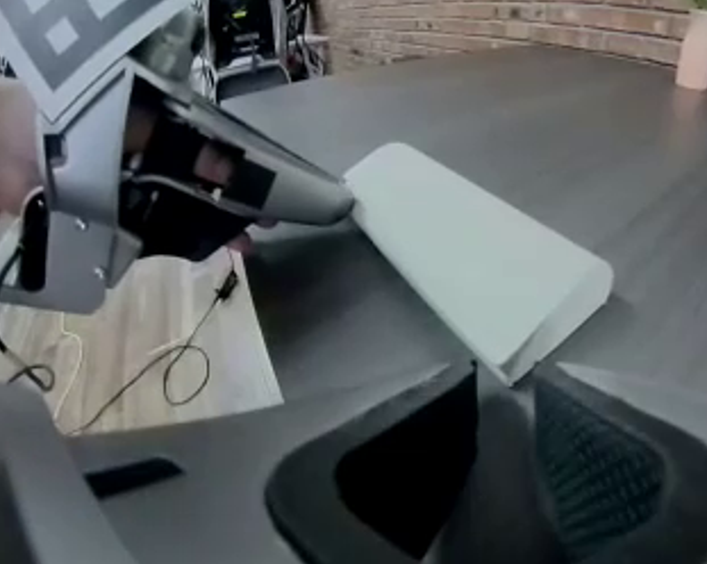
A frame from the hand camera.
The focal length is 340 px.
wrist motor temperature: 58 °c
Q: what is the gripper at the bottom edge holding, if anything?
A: it doesn't seem to be holding anything, though its fingertips are close to a pale, flat object.
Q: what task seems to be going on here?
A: it looks like two grippers are being used to handle a pale, flat object on a dark table.
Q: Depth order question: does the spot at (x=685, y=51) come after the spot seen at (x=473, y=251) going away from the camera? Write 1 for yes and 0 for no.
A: 1
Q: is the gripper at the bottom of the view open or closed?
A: it's open, with a gap between its two fingers.
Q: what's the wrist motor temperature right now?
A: 58 °c
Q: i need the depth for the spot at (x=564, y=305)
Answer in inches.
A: 4.2 in
